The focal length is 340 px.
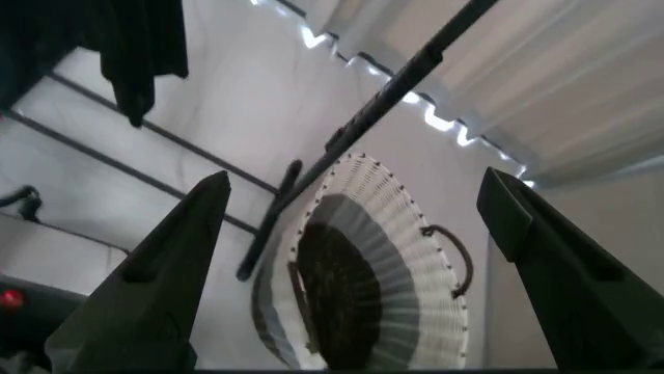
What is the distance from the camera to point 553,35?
1.008 m

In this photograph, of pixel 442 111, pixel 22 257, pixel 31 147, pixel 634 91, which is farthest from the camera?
pixel 442 111

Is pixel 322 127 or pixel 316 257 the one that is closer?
pixel 316 257

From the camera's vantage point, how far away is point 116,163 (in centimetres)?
87.9

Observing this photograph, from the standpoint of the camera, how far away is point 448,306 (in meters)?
0.664

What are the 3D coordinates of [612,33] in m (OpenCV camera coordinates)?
(0.785, -0.429, 0.927)

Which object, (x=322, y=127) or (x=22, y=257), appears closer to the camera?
(x=22, y=257)

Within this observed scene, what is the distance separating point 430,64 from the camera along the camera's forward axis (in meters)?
0.402

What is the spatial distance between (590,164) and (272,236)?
3.787 feet

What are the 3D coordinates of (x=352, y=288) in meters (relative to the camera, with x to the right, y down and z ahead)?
(0.062, 0.295, 0.986)

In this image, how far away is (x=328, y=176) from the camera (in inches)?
24.78

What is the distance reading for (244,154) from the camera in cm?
105.0

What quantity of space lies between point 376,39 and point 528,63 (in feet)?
1.747

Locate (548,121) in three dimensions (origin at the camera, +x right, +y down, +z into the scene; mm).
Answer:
(836, -256, 1284)

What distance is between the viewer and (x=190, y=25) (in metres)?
1.115

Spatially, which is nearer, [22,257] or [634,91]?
[22,257]

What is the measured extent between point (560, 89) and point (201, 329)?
4.423ft

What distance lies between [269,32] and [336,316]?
1009 millimetres

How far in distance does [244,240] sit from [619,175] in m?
1.226

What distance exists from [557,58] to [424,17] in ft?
1.446

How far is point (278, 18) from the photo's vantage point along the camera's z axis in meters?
1.269

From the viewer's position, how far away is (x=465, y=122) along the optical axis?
58.83 inches

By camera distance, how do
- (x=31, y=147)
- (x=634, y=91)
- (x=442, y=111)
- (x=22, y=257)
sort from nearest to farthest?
(x=22, y=257) → (x=31, y=147) → (x=634, y=91) → (x=442, y=111)
